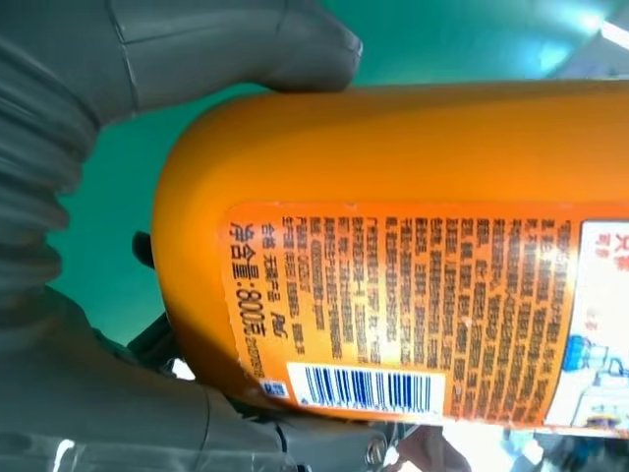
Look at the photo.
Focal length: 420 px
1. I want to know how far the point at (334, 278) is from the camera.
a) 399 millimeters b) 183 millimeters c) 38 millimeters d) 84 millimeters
d)
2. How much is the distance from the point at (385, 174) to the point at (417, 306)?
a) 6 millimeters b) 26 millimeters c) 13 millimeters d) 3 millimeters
b)
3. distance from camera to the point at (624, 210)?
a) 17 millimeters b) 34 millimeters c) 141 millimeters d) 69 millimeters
d)
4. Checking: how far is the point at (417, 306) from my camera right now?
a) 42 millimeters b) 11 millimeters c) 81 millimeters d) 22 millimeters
c)
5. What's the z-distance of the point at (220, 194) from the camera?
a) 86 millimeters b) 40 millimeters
a)
